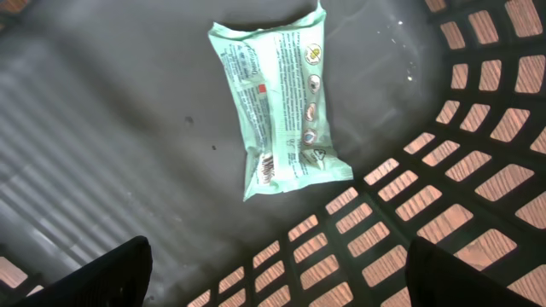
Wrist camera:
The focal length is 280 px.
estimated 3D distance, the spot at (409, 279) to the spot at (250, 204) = 16 cm
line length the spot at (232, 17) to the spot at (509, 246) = 20 cm
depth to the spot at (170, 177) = 22 cm
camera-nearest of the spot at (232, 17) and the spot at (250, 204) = The spot at (232, 17)
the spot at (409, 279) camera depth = 8 cm
